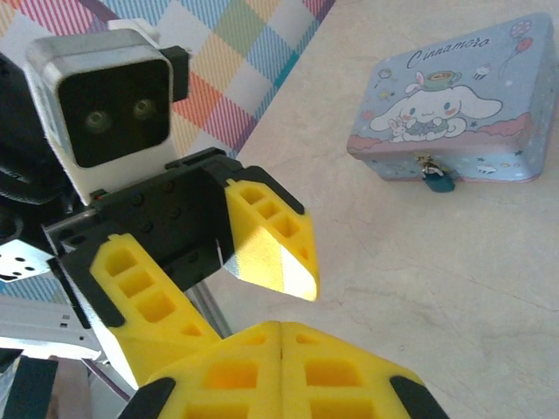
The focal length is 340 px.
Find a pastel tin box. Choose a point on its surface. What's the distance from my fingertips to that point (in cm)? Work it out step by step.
Where the fingertips would meet: at (280, 340), depth ≈ 9.3 cm
Pastel tin box: at (465, 104), depth ≈ 30.7 cm
Ahead = object depth - fingertip depth = 30.7 - 9.3 = 21.4 cm
Right of the fingertips ≈ 17.0 cm
Down from the fingertips ≈ -13.1 cm
Distance = √(ahead² + right² + down²) = √(21.4² + 17.0² + (-13.1)²) = 30.3 cm
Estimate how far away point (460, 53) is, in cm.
33.1
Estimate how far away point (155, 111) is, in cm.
14.2
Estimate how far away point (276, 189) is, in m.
0.169
